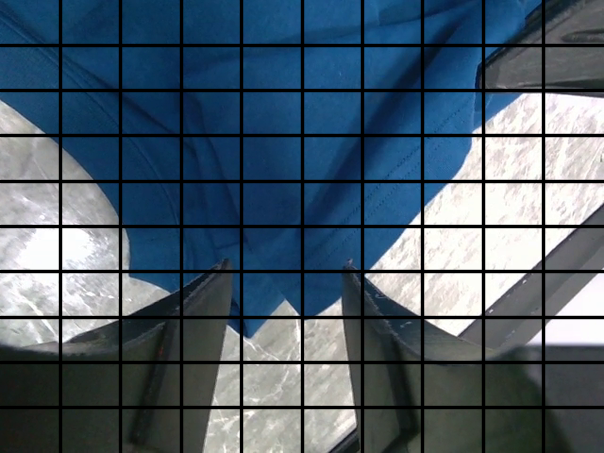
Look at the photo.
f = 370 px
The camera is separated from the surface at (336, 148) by 18.1 centimeters.
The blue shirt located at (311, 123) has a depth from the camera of 17.2 centimeters.
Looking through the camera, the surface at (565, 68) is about 15.9 centimeters away.
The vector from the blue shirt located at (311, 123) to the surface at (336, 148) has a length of 1.8 centimeters.
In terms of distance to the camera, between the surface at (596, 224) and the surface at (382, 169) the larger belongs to the surface at (596, 224).
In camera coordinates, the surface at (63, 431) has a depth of 5.3 centimeters.
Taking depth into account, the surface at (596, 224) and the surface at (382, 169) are 39.7 centimeters apart.
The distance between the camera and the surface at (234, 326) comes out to 20.5 centimeters.
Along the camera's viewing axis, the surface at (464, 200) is 29.0 centimeters out.
